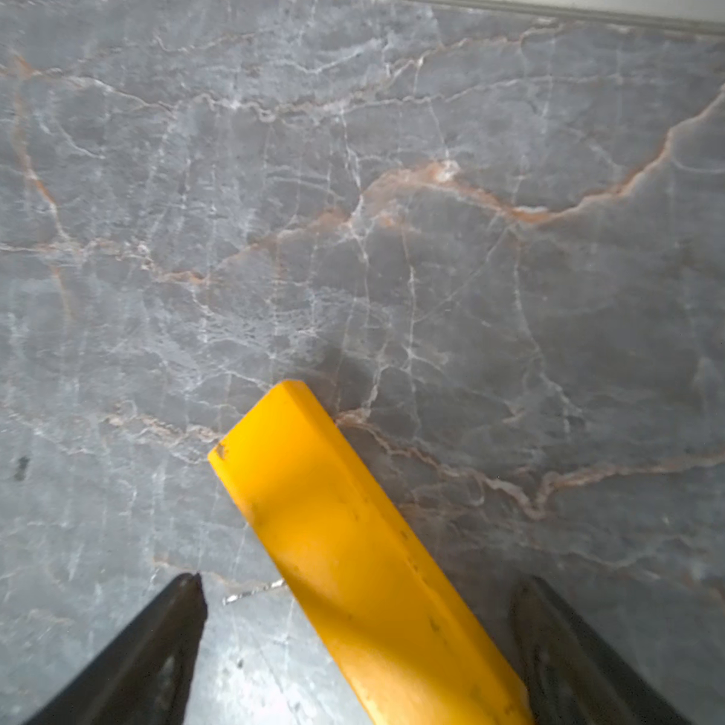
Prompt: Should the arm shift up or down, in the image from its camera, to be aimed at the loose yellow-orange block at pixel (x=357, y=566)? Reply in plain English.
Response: Per the wrist feed, pointing the jaws at the loose yellow-orange block at pixel (x=357, y=566) needs a move up.

